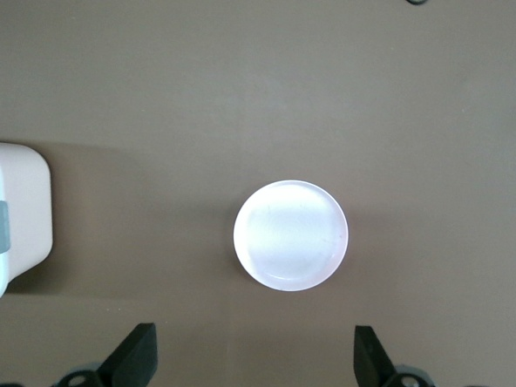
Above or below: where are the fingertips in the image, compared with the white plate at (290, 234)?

below

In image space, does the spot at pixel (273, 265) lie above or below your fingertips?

above

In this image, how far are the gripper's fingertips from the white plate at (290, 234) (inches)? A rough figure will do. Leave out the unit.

16

